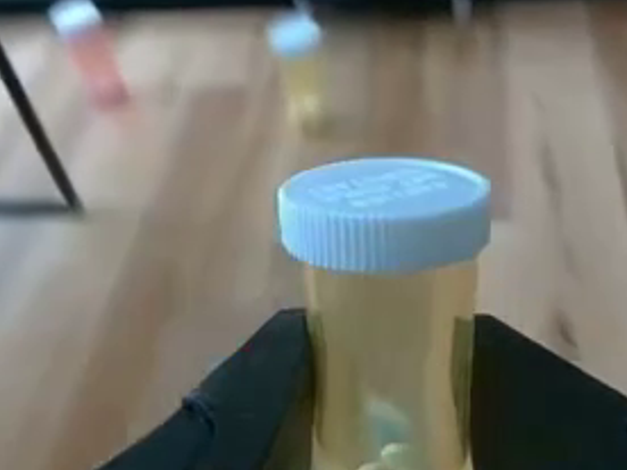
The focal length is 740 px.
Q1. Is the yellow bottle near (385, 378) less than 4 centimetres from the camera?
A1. no

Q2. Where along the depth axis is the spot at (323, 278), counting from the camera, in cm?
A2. ~9.4 centimetres

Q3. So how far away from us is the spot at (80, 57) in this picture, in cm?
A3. ~44.6 centimetres

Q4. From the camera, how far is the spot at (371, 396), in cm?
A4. ~9.5 centimetres

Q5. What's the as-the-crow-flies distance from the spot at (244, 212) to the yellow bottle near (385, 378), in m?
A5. ~0.308 metres

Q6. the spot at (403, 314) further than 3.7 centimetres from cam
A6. yes

